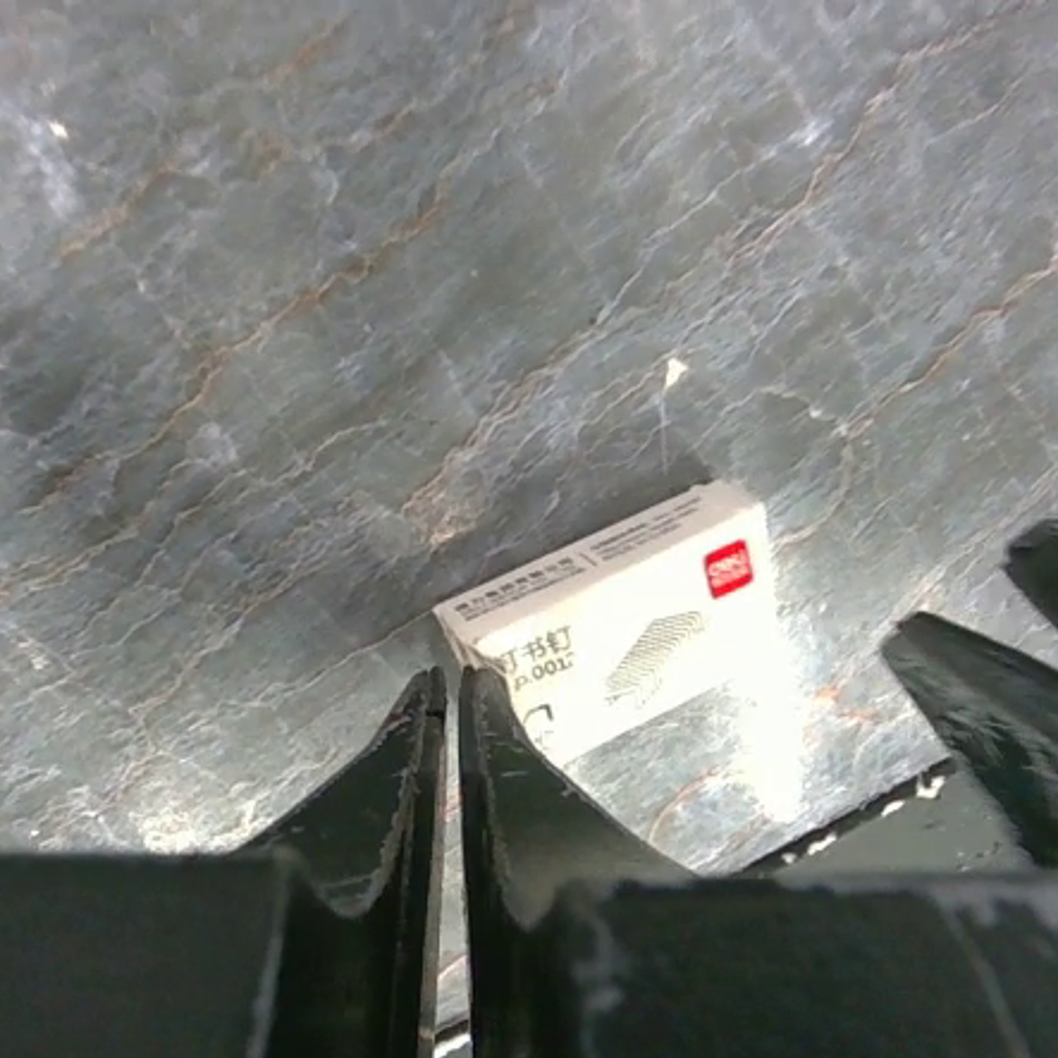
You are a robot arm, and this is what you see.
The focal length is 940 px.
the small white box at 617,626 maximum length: 4.9cm.
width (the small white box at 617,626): 3.3cm.
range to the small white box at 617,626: 14.9cm.
